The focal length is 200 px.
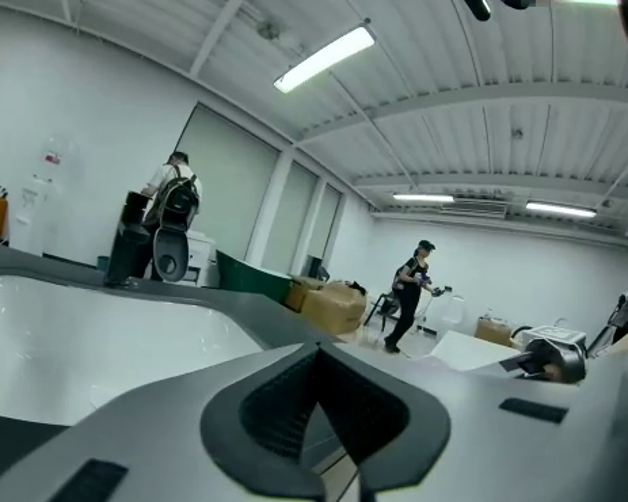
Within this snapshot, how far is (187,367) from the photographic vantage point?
0.728 ft

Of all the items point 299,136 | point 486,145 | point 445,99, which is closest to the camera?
point 445,99

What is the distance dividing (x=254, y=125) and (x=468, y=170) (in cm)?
359.8

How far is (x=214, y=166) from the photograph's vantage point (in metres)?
2.739

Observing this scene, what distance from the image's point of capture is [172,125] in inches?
83.94

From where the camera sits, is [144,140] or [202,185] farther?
[202,185]

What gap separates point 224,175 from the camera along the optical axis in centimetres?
287.6

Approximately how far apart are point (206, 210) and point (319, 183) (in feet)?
7.483

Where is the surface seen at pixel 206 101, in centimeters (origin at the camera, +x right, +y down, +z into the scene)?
(-155.7, -215.7, 233.7)

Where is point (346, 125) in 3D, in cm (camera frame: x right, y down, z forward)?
(45.5, -174.5, 254.1)

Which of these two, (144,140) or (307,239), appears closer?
(144,140)

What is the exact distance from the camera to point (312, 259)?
4.400 meters

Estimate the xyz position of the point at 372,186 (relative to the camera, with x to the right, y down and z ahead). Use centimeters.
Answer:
(122.1, -134.4, 406.5)

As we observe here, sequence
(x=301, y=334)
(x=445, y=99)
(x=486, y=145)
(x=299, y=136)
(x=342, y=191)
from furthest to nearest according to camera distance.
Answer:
(x=342, y=191), (x=299, y=136), (x=486, y=145), (x=445, y=99), (x=301, y=334)

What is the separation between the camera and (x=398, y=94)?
1.918 m

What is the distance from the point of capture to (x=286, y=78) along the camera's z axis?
1.711 metres

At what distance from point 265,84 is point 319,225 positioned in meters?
2.851

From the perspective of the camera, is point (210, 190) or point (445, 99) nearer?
point (445, 99)

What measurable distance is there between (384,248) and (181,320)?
5.066 m

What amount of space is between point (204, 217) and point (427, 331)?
4.768 metres

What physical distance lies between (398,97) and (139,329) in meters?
2.879

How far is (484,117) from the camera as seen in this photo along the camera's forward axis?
1.703 metres

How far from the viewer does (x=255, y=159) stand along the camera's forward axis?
3.174 metres
